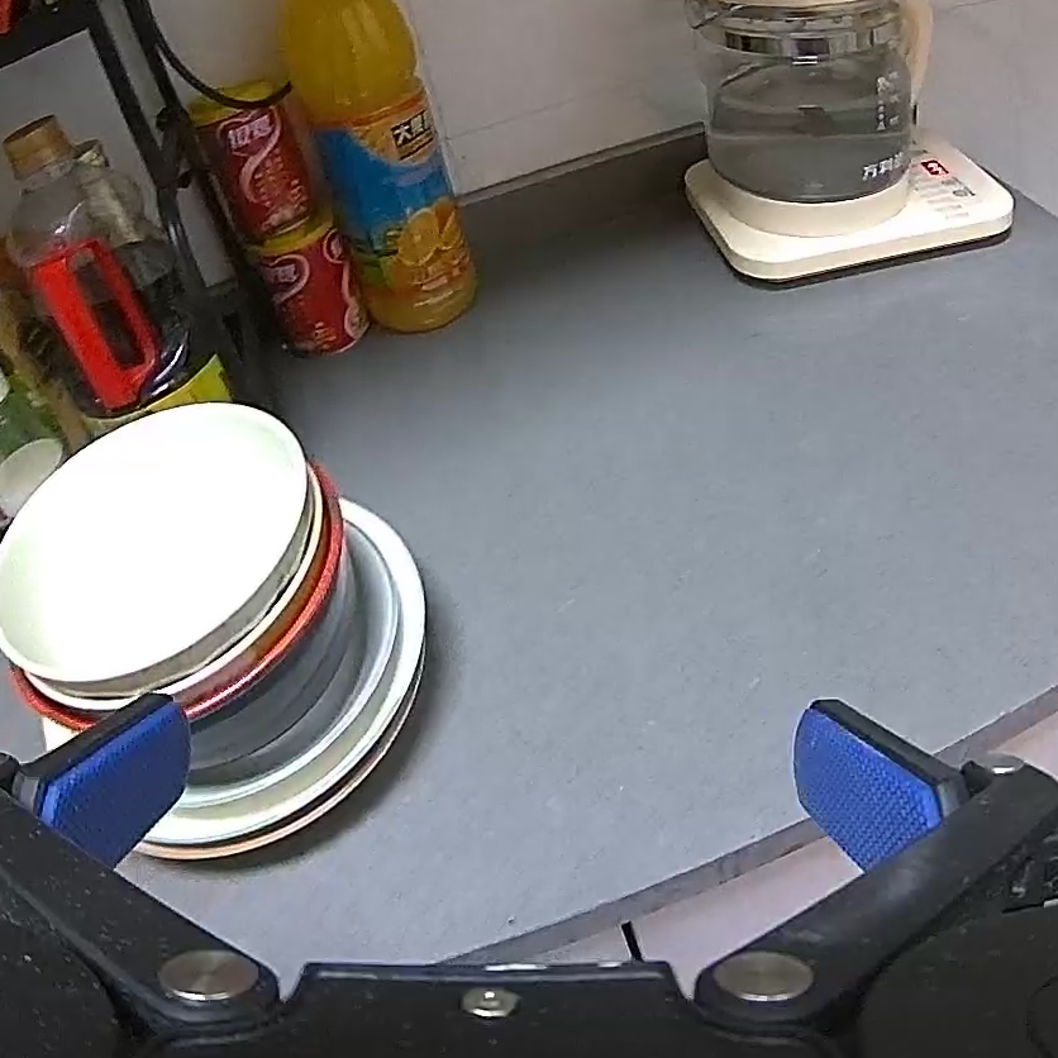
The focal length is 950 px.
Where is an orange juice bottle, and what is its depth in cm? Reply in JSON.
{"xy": [347, 44], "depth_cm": 52.1}
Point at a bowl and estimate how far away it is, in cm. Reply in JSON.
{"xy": [157, 547], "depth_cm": 38.1}
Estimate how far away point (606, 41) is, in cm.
63.8
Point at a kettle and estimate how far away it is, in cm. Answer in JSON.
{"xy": [811, 33], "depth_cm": 48.8}
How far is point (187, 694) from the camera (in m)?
0.329
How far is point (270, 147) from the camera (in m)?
0.572
